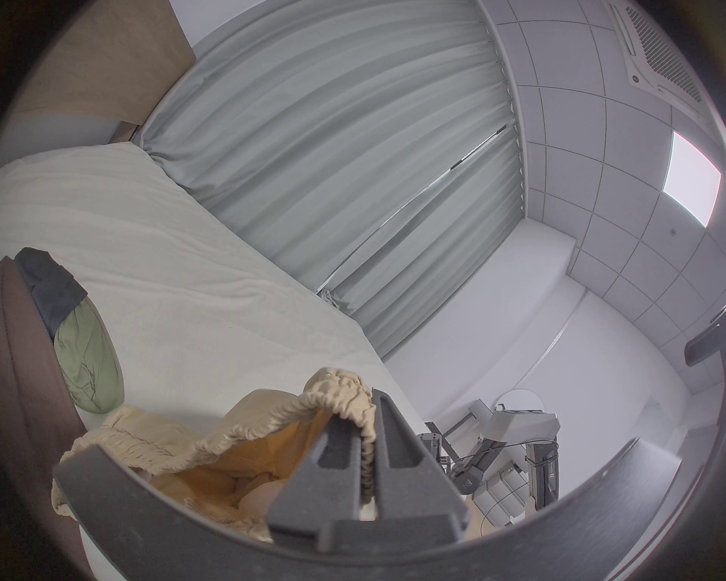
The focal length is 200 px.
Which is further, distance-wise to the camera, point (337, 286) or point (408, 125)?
point (337, 286)

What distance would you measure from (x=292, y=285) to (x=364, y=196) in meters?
0.70

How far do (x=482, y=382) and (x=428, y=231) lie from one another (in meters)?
2.02

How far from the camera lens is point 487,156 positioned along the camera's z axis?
1357mm

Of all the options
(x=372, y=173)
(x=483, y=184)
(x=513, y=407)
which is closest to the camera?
(x=372, y=173)

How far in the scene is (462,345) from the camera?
1982 millimetres

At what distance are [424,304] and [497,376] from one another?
1422 millimetres

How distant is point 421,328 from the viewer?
225.4 centimetres

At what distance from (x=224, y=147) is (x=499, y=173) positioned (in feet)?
7.35

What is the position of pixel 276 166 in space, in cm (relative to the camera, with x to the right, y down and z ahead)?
(-44.5, -64.7, 86.4)

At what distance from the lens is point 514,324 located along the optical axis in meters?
1.79

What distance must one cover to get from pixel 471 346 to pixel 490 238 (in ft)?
4.12

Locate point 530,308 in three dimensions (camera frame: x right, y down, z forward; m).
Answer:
(1.861, 0.190, 1.759)

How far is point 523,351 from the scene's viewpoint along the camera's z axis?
204.5 cm

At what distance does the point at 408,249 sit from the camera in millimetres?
1516

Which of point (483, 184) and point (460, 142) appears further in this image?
point (483, 184)

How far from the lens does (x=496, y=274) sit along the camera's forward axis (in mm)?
2087

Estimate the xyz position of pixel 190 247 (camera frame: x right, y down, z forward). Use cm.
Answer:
(-54.6, -13.6, 49.1)

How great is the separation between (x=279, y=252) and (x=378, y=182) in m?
0.76

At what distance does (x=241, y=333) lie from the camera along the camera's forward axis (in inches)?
17.98

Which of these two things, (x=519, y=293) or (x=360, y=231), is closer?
(x=360, y=231)

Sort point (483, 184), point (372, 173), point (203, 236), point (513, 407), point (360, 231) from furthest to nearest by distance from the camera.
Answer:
point (513, 407), point (483, 184), point (360, 231), point (372, 173), point (203, 236)

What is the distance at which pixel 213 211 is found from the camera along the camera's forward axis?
823mm
